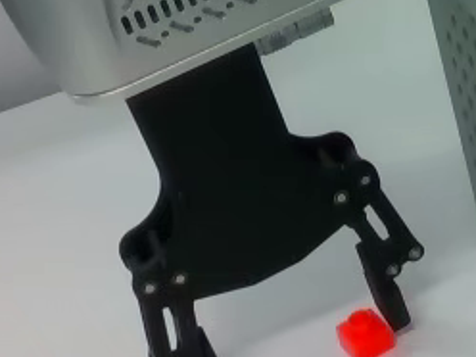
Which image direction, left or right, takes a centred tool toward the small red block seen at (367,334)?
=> right
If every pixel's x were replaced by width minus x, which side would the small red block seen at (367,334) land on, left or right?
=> left
